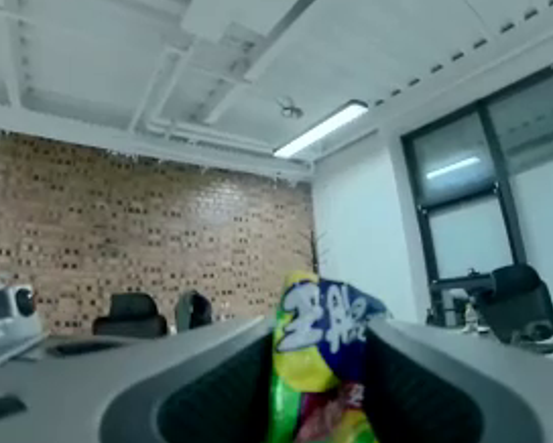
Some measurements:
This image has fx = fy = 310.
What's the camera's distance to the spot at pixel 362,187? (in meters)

3.34 m

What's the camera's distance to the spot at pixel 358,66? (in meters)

2.43 m

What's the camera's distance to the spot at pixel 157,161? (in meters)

3.26 m

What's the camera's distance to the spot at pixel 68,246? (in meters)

2.70 m

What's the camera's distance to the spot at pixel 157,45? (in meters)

2.06 m

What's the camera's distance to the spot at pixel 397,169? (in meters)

3.02 m

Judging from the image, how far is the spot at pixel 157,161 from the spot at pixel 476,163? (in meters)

3.32 m

